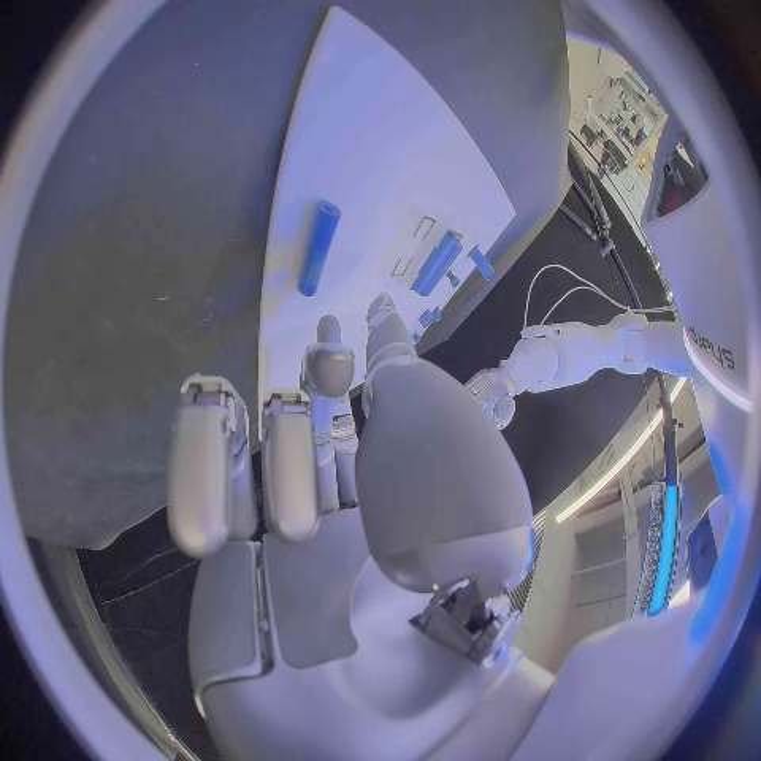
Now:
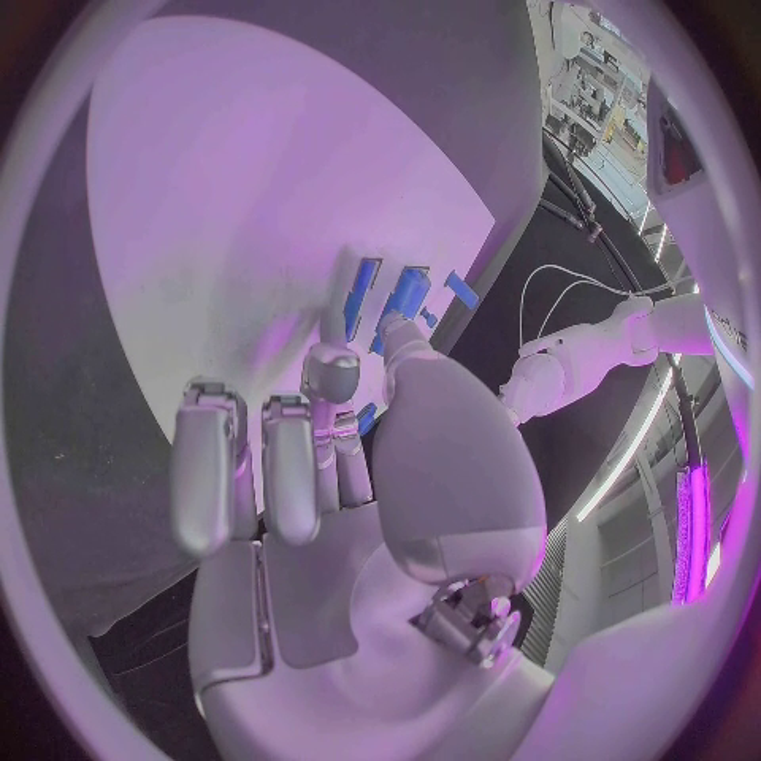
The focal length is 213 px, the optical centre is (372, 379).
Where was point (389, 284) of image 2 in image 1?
[435, 240]
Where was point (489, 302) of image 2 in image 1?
[501, 286]
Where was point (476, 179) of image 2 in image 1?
[504, 177]
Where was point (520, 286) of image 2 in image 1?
[531, 276]
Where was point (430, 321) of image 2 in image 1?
[453, 281]
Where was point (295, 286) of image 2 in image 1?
[380, 221]
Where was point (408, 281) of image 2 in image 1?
[448, 241]
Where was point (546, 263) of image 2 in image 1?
[556, 263]
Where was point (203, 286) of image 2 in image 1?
[335, 199]
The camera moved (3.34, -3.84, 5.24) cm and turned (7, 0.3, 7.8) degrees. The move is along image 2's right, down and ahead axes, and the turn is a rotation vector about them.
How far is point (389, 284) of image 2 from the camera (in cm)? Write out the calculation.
Same point in image 1: (435, 240)
Lens distortion: too large to triangulate
Estimated depth ≈ 13.8 cm
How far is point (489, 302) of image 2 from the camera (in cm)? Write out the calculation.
Same point in image 1: (501, 286)
Lens distortion: too large to triangulate
Estimated depth ≈ 69.1 cm
